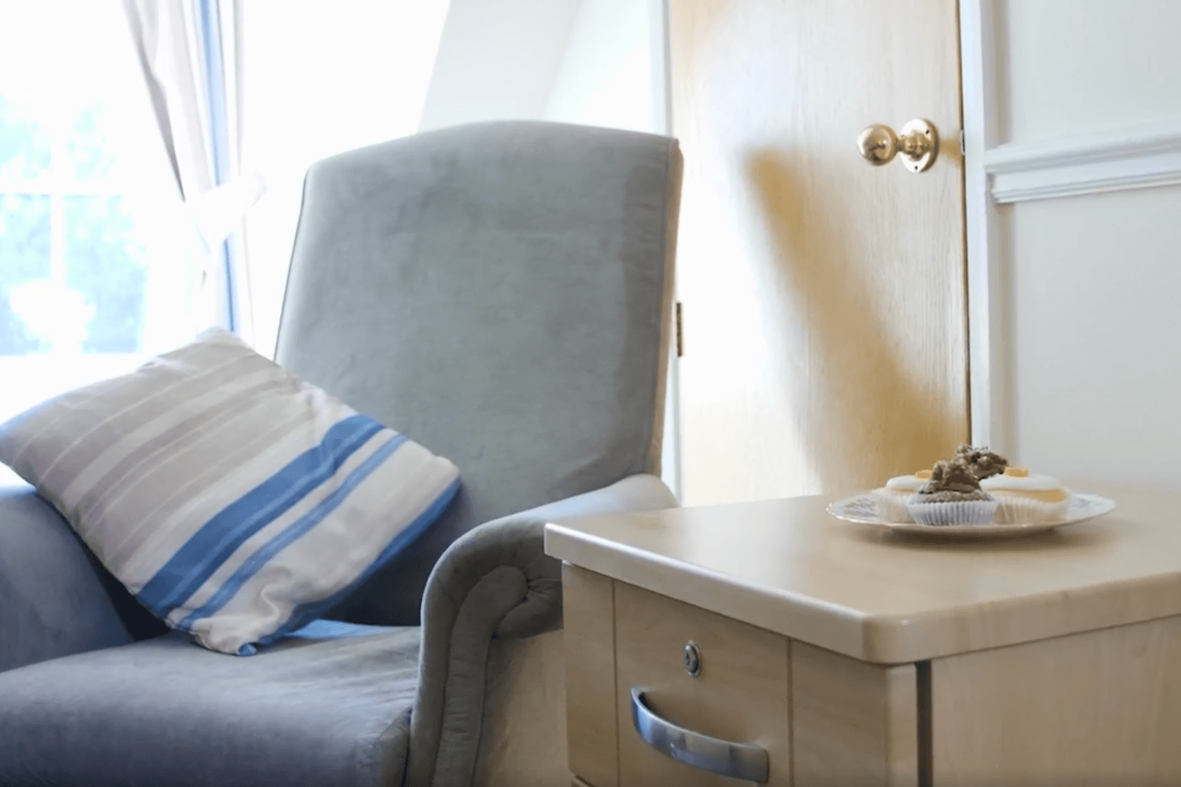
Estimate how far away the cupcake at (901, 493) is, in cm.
97.5
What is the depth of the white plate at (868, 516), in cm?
97.4
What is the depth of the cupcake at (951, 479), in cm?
96.2
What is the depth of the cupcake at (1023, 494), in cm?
95.9
